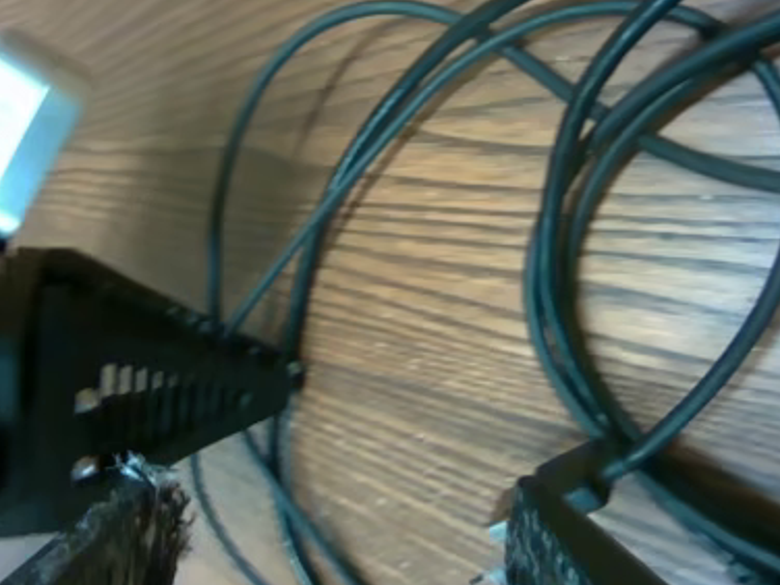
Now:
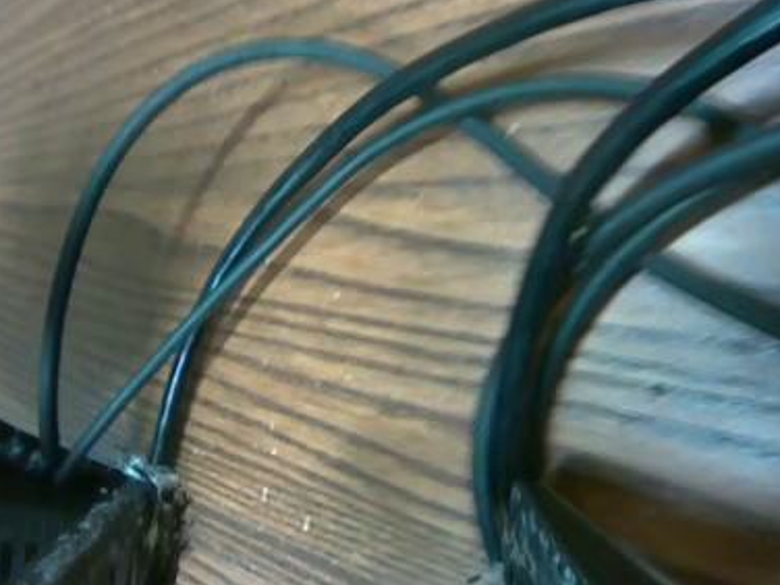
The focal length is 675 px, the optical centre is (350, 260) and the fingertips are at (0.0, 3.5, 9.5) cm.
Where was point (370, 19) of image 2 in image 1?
out of view
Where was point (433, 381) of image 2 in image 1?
[508, 249]
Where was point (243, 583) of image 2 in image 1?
[366, 416]
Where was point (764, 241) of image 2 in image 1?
[732, 124]
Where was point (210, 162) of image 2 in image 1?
[313, 105]
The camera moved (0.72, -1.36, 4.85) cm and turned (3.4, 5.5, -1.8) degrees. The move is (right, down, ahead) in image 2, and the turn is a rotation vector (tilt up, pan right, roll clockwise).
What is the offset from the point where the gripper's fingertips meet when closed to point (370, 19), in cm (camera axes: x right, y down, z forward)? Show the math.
Same point in image 1: out of view, so can't triangulate
Estimated depth ≈ 13.8 cm
Right of the camera = (x - centre x) × depth / focal length = (370 - 350) × 13.8 / 675 = 0.4 cm
Down from the camera = (y - centre y) × depth / focal length = (19 - 260) × 13.8 / 675 = -4.9 cm
Offset = (right, down, depth) - fingertips = (0.4, -4.9, 13.8) - (0.0, 3.5, 9.5) = (0.4, -8.4, 4.3) cm
Would the fingertips close on that exact spot? no
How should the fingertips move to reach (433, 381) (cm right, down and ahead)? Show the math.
Same point in image 1: (508, 249)
Lens distortion: small
Without the rotation = (508, 249) rotated by (-3.4, -5.5, 1.8) degrees = (441, 293)
Shift in y = 293 - 381 = -88 px
Pixels from centre = 293 - 260 = 33 px
Depth = (focal length × move down - pixels from centre × move ahead) / shift = (675 × (-1.36) - 33 × 4.85) / (-88) = (-918 - 160.05) / (-88) = -1078.05 / (-88) = 12.3 cm
Right of the camera = (x - centre x) × depth / focal length = (433 - 350) × 12.3 / 675 = 1.5 cm
Down from the camera = (y - centre y) × depth / focal length = (381 - 260) × 12.3 / 675 = 2.2 cm
Offset = (right, down, depth) - fingertips = (1.5, 2.2, 12.3) - (0.0, 3.5, 9.5) = (1.5, -1.3, 2.8) cm
Would the fingertips close on that exact spot? no
